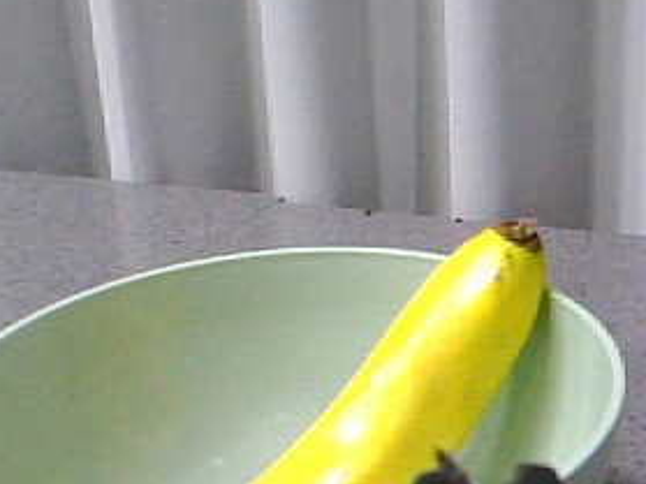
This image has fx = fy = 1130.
Tell me the distance from the viewpoint to the spot at column 114, row 149. In cm, please. Just the number.
=> 87.8
Between the spot at column 420, row 318 and the spot at column 269, row 362, which is nearer the lens?
=> spot at column 420, row 318
The spot at column 33, row 295 and the spot at column 311, row 158: which one is nearer to the camera?
=> spot at column 33, row 295
distance camera the spot at column 494, row 179
In cm, please. Just the number.
=> 74.2
Can you measure the spot at column 420, row 318 to the spot at column 311, row 158, in cm? Just the number.
=> 44.0
Need depth of the spot at column 316, row 302 from the camera. In cm, please. Just the number.
=> 42.6
